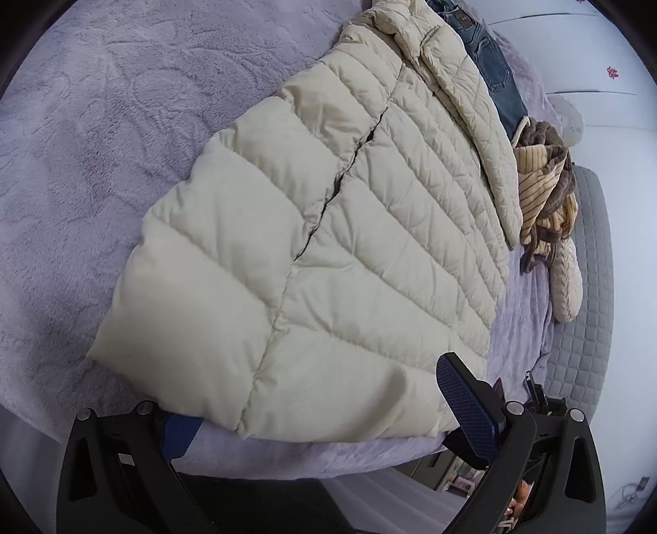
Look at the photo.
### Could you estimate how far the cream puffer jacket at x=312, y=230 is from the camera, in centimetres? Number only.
10.4

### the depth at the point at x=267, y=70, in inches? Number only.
4.1

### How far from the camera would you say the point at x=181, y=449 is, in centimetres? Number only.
6.0

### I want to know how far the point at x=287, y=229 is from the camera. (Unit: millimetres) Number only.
94

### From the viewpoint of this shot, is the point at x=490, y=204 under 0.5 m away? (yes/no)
yes

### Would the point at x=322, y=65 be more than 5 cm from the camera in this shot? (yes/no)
yes

